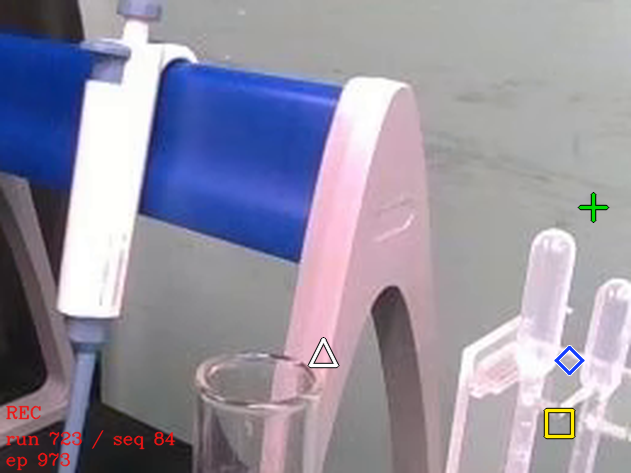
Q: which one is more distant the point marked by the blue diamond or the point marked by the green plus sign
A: the point marked by the green plus sign
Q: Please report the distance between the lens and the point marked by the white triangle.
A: 14.3 in
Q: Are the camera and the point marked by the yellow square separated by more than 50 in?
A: no
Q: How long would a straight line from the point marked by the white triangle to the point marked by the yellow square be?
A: 20.0 in
